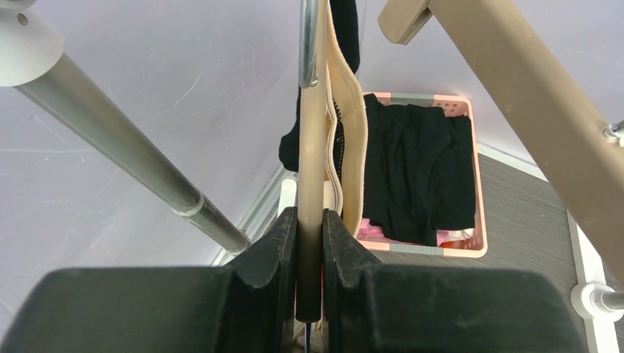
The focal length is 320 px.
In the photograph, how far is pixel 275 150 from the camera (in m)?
0.638

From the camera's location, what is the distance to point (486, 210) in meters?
0.581

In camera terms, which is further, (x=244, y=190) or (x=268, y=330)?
(x=244, y=190)

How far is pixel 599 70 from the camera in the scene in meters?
0.427

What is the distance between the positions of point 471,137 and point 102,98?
0.553 metres

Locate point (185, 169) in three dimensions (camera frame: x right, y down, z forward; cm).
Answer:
(-16.8, -1.2, 42.0)

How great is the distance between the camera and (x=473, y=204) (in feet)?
1.632

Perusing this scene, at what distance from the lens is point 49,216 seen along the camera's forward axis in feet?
0.923

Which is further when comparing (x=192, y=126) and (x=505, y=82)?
(x=192, y=126)

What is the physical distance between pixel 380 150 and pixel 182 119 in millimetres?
317

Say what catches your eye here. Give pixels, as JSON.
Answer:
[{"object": "tan hanger bar", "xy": [312, 162]}, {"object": "beige band", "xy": [346, 110]}, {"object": "metal hook", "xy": [307, 44]}]

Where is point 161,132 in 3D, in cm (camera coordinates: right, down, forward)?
(-16.8, -5.2, 35.4)

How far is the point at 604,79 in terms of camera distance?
0.433 metres

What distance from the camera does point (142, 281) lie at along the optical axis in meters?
0.034

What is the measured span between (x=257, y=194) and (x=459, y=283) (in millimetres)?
614

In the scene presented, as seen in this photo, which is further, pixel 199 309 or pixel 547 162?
pixel 547 162

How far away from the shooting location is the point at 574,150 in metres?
0.125

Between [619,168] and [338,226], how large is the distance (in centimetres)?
10.4
